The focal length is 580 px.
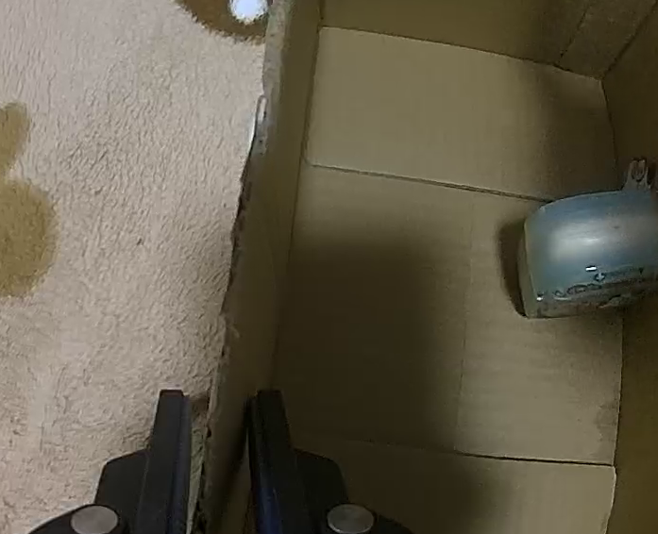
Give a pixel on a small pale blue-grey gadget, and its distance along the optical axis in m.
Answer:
[597,252], 0.165 m

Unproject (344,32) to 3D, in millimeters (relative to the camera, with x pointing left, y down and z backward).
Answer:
(-9, -99, -236)

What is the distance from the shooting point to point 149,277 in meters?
0.20

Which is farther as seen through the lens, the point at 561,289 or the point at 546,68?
the point at 546,68

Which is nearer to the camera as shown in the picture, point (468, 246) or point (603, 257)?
point (603, 257)

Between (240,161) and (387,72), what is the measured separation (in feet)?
0.24

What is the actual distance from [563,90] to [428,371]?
0.450ft

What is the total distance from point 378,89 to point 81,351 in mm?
152

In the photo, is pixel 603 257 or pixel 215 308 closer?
pixel 603 257

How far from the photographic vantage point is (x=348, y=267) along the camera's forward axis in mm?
206

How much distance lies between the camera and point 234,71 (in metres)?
0.23

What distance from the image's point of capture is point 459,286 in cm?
20.6

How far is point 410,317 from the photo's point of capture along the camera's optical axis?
202 mm

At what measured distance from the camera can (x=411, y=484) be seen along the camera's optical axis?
187 millimetres

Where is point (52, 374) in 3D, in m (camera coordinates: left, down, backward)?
(0.096, 0.038, -0.185)

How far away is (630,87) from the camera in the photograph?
212 millimetres

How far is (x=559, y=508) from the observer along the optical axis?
0.19 meters

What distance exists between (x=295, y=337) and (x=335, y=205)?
0.165ft
